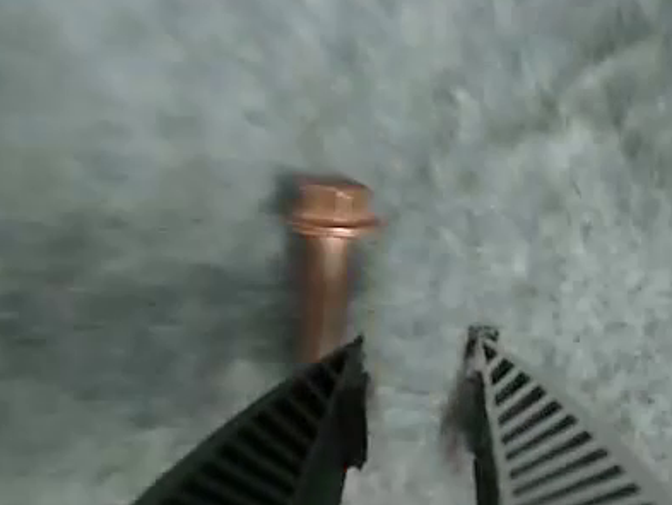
Q1. depth from camera for the point at [325, 379]
Round it. Say it as you would aloud.
A1. thirteen centimetres

Q2. Which one's further back, the point at [0, 175] or the point at [407, 413]?
A2. the point at [0, 175]

Q3. For this image, determine the depth of the copper hex-head bolt at [329, 273]. Round it. Say it as you would aloud.
A3. seventeen centimetres

Q4. What's the distance from my viewpoint to the point at [108, 427]? Round it. Say it as you would aloud.
A4. twenty centimetres

Q5. What is the distance between the camera and the point at [233, 113]? Round it. Say it as you would aloud.
A5. eighteen centimetres

Q6. What's the depth to the point at [267, 218]? Round it. Say it as you would aloud.
A6. eighteen centimetres

